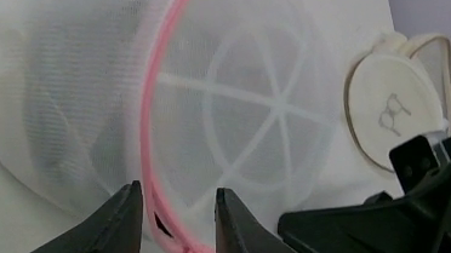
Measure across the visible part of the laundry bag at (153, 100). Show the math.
True size ≈ 19.0 cm
Edges: (20, 179), (305, 11)
Size in the image = √((305 − 20)² + (179 − 11)²) = 331 px
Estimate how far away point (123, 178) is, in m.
0.20
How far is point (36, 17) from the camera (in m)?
0.23
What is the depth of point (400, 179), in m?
0.36
